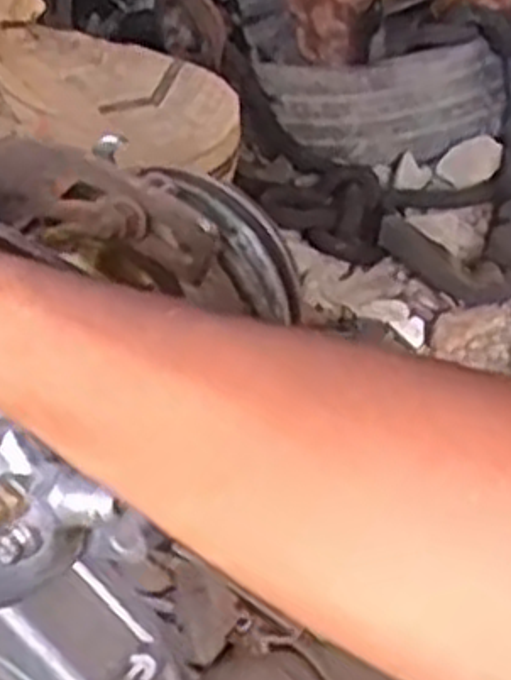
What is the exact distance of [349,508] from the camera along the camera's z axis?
0.893 feet

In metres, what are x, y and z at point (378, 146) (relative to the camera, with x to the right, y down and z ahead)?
(0.162, -0.256, 1.461)

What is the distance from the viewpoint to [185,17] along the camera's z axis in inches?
56.06

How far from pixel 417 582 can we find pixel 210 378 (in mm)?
75

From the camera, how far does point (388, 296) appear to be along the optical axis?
128.8 cm

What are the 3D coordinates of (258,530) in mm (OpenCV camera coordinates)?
(1, 49, 289)

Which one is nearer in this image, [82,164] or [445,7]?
[82,164]

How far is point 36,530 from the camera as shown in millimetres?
405

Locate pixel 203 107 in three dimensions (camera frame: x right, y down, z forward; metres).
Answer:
(-0.057, -0.256, 1.230)

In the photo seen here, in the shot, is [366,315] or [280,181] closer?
[366,315]

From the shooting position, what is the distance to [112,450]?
0.316 metres

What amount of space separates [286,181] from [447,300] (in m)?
0.301

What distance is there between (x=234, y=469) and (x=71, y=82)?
40.01 inches

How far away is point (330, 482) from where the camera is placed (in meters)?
0.274

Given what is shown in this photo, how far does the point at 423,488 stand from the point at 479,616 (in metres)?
0.031

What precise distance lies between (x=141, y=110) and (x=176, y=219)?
77.4 centimetres

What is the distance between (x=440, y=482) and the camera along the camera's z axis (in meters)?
0.260

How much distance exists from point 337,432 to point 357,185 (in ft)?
3.560

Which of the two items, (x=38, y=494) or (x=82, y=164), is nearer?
(x=38, y=494)

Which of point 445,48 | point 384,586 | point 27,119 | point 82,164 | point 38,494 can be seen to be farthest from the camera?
point 445,48

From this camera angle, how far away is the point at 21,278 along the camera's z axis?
326 mm

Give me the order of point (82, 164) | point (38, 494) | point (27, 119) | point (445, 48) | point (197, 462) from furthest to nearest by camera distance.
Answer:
point (445, 48) > point (27, 119) > point (82, 164) > point (38, 494) > point (197, 462)

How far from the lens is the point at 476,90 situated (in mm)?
1455
